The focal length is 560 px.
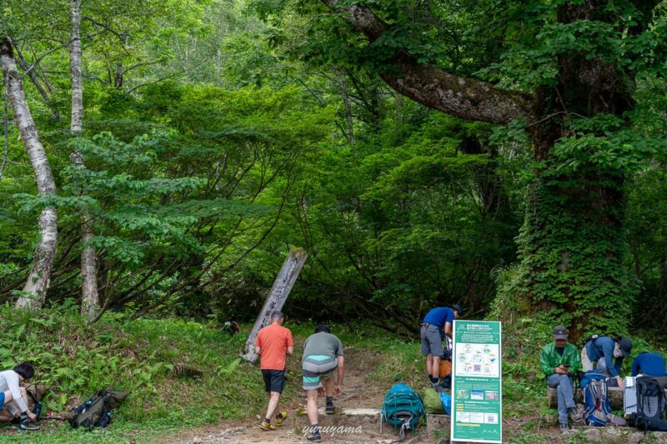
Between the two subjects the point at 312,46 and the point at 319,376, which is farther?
the point at 312,46

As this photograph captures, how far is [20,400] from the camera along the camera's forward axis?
25.2 ft

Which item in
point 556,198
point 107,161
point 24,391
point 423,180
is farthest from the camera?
point 423,180

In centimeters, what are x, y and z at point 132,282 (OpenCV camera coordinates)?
(-628, 191, 1750)

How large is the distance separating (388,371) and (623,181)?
6113 millimetres

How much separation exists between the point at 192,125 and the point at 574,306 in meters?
8.79

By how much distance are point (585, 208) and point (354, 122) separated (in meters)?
13.4

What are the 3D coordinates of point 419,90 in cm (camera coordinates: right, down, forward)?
(176, -269, 1143)

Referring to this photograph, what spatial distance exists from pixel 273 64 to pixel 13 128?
6.64 m

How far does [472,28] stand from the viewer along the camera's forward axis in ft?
44.2

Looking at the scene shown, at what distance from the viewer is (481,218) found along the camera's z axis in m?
16.5

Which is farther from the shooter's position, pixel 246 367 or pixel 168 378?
pixel 246 367

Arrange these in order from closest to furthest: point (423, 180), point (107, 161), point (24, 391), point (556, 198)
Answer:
point (24, 391) → point (107, 161) → point (556, 198) → point (423, 180)

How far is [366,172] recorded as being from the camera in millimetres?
15703

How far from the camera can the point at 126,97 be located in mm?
12758

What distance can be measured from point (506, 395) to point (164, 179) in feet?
22.3

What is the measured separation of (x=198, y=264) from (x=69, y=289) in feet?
12.4

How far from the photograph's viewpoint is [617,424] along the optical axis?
737 cm

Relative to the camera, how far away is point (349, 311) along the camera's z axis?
62.5 ft

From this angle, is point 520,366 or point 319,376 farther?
point 520,366

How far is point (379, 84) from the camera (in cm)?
2075

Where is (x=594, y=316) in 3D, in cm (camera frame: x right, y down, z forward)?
(479, 175, 1027)

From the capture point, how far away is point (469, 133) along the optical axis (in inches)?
577
